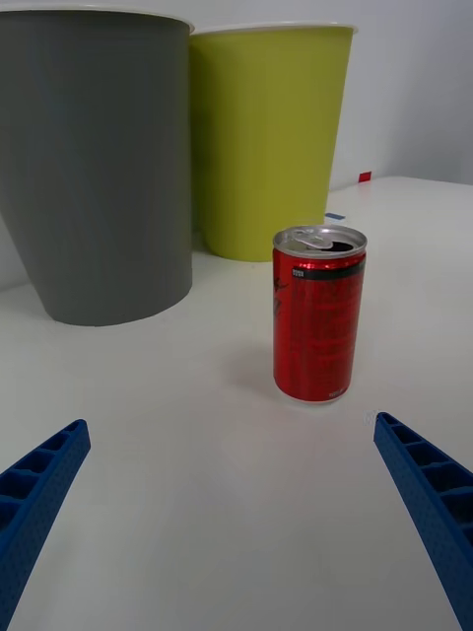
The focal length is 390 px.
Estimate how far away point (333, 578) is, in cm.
15.8
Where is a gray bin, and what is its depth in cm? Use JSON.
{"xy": [96, 174], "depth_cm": 28.3}
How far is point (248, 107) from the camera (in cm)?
36.7
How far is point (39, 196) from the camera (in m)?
0.286
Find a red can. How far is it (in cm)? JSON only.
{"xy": [317, 283], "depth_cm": 20.2}
